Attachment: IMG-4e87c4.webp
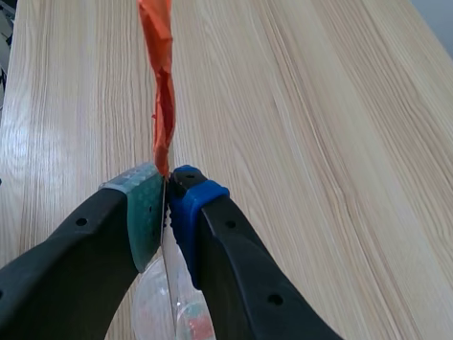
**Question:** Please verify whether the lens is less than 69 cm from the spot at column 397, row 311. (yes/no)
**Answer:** yes

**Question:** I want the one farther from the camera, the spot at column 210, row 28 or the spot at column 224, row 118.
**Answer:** The spot at column 210, row 28 is more distant.

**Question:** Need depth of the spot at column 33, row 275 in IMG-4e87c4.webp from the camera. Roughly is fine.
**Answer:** I'd estimate 7 cm.

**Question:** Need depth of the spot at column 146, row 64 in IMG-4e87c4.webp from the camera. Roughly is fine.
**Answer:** Around 51 cm.

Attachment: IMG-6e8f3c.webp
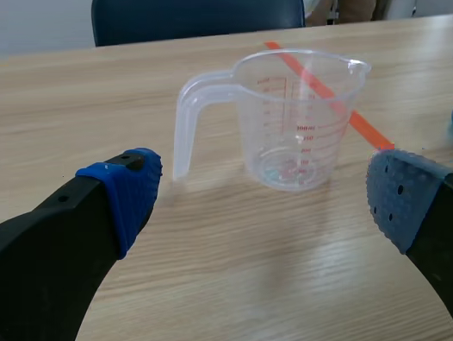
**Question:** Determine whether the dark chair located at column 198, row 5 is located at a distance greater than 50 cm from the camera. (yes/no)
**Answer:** yes

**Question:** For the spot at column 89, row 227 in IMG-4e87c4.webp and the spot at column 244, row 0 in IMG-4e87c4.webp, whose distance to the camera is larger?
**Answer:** The spot at column 244, row 0 in IMG-4e87c4.webp is the farther one.

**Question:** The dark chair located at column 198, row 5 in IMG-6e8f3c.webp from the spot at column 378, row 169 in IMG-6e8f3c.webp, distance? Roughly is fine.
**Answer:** Looks like 64 cm.

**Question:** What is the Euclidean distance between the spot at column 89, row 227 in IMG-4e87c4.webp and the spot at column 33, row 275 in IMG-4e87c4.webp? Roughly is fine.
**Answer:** Roughly 2 cm.

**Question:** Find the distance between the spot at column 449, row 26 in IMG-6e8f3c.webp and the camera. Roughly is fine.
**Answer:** 62 cm or so.

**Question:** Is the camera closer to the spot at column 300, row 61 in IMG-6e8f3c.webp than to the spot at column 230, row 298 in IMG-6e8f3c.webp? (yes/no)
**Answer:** no

